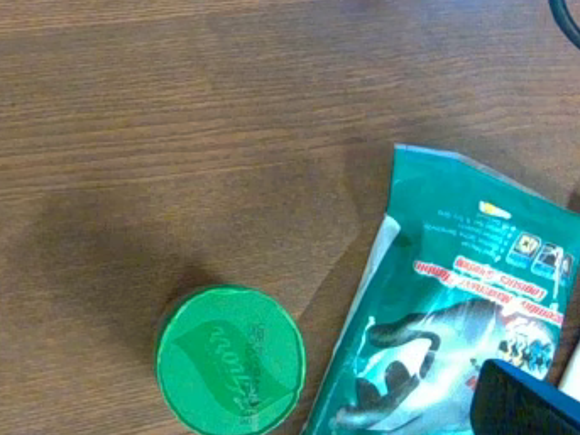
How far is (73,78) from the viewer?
1.049 feet

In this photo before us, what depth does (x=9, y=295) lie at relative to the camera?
0.962 feet

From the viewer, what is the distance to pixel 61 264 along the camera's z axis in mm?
303

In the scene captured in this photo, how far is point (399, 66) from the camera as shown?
375 millimetres

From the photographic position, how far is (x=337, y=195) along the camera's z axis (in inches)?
13.84

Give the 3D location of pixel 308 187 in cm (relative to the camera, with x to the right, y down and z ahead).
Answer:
(1.0, -1.9, 34.8)

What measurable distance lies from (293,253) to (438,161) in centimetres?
10.2

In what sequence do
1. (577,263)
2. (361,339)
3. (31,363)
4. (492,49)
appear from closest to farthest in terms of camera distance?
1. (31,363)
2. (361,339)
3. (577,263)
4. (492,49)

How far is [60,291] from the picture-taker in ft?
0.987

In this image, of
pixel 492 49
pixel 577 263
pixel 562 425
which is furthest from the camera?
pixel 492 49

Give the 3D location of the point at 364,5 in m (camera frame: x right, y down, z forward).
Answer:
(0.049, -0.142, 0.376)

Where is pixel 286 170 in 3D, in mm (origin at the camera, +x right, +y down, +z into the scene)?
(-3, -30, 345)

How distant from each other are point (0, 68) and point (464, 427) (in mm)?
342

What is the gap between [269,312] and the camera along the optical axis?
248mm

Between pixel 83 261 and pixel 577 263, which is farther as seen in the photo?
pixel 577 263

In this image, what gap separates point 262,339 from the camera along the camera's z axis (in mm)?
247

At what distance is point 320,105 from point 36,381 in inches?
9.37

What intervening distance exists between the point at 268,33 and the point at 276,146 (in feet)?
0.250

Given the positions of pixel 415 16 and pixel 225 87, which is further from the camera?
pixel 415 16

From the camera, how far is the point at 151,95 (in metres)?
0.330

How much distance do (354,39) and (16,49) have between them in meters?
0.217

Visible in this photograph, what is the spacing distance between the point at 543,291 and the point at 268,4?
0.800ft
